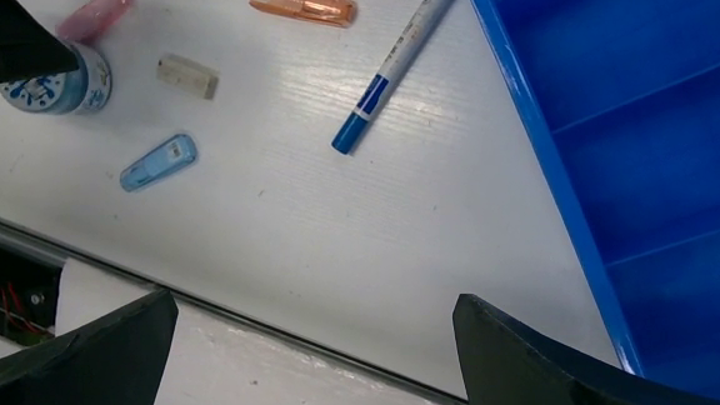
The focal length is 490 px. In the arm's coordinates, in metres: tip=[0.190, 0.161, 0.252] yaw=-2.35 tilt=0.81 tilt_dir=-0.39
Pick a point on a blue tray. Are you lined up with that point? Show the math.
Blue tray: pixel (604, 31)
Going straight down, the gripper lands at: (442, 228)
Gap right in the image ≈ 0.099 m
Gap up in the image ≈ 0.130 m
Image right, in the arm's axes = (cos(yaw), sin(yaw)) = (cos(-2.35), sin(-2.35)) = (-0.703, -0.711)
Image up, in the arm's axes = (-sin(yaw), cos(yaw)) = (0.711, -0.703)
Move = gap right * image right + gap up * image up = 0.099 * (-0.703, -0.711) + 0.130 * (0.711, -0.703) = (0.023, -0.162) m
Target = tip + move = (0.190, 0.161) + (0.023, -0.162) = (0.213, -0.001) m
Length of the move = sqrt(0.023^2 + (-0.162)^2) = 0.164 m
Lined up (within 0.02 m)? 0.164 >= 0.02, so no
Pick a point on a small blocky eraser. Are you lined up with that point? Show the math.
Small blocky eraser: pixel (176, 70)
Going straight down, the gripper lands at: (442, 228)
Gap right in the image ≈ -0.222 m
Gap up in the image ≈ 0.127 m
Image right, in the arm's axes = (cos(yaw), sin(yaw)) = (cos(-2.35), sin(-2.35)) = (-0.703, -0.711)
Image up, in the arm's axes = (-sin(yaw), cos(yaw)) = (0.711, -0.703)
Move = gap right * image right + gap up * image up = -0.222 * (-0.703, -0.711) + 0.127 * (0.711, -0.703) = (0.246, 0.069) m
Target = tip + move = (0.190, 0.161) + (0.246, 0.069) = (0.436, 0.230) m
Length of the move = sqrt(0.246^2 + 0.069^2) = 0.255 m
Lined up (within 0.02 m)? 0.255 >= 0.02, so no
